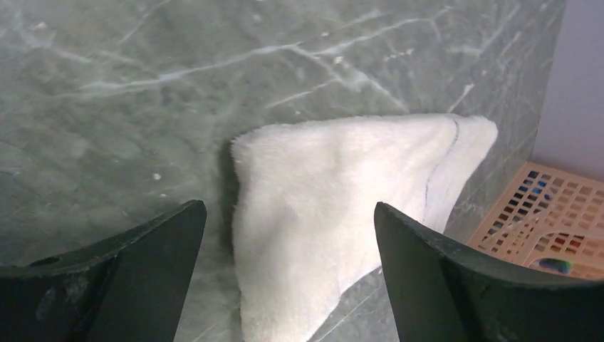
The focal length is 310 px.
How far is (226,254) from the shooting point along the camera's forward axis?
192mm

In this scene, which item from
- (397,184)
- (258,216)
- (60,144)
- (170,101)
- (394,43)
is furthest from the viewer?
(397,184)

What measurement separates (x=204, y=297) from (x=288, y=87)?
0.457 feet

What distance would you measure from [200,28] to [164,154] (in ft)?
0.197

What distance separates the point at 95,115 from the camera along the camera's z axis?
122 millimetres

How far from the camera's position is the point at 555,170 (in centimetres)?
61.1

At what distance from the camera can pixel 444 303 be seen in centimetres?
7.8

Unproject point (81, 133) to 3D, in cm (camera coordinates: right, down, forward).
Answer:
(-8.7, -1.6, 12.0)

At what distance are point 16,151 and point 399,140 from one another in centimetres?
21.9

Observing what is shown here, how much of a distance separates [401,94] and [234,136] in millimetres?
162

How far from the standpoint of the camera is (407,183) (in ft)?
0.916

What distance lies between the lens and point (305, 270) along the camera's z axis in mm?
220

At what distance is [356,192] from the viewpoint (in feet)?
0.747

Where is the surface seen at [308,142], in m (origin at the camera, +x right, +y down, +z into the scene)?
(0.004, -0.018, 0.179)

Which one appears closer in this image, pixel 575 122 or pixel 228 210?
pixel 228 210

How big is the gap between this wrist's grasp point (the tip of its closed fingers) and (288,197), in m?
0.038

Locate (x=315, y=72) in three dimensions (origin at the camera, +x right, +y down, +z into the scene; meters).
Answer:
(0.009, -0.062, 0.190)

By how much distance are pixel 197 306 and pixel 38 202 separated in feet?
0.356

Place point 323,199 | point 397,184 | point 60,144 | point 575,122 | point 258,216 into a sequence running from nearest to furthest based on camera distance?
point 60,144 < point 258,216 < point 323,199 < point 397,184 < point 575,122

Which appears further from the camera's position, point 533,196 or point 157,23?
point 533,196

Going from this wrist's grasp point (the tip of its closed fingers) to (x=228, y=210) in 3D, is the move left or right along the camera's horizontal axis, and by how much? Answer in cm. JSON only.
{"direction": "left", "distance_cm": 3.7}

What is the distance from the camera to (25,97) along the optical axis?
10.6 cm

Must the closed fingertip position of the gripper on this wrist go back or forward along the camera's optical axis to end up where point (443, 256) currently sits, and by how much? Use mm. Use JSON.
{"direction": "back", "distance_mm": 66}

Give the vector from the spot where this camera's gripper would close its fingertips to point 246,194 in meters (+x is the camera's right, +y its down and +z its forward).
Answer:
(-0.025, -0.005, 0.023)

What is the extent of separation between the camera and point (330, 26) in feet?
0.607

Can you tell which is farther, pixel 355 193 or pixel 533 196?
pixel 533 196

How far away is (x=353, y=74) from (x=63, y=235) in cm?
18.8
